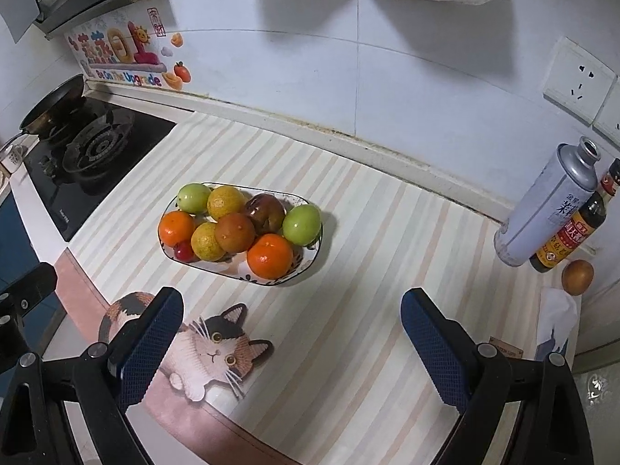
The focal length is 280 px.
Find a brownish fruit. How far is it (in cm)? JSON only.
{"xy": [235, 229], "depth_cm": 36.4}
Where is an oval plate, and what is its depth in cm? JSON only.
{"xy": [233, 267], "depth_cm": 41.9}
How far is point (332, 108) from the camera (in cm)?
47.5
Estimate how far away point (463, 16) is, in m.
0.228
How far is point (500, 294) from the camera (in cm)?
34.7
